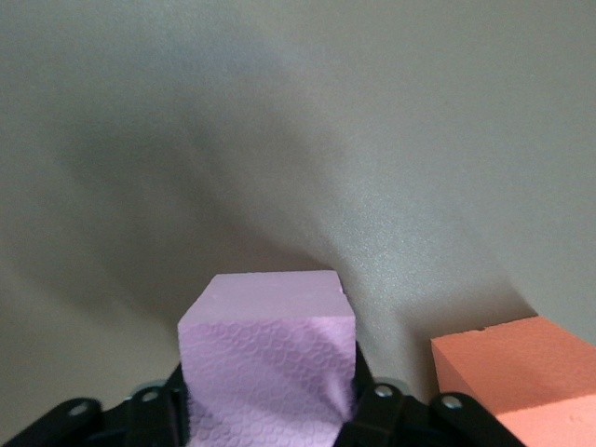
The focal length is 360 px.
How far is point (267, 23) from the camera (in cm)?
16.4
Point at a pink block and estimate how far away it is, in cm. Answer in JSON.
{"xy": [267, 339], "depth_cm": 11.9}
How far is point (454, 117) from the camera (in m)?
0.172
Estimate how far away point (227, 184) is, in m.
0.172
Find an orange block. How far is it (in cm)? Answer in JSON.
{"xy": [528, 370], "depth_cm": 14.6}
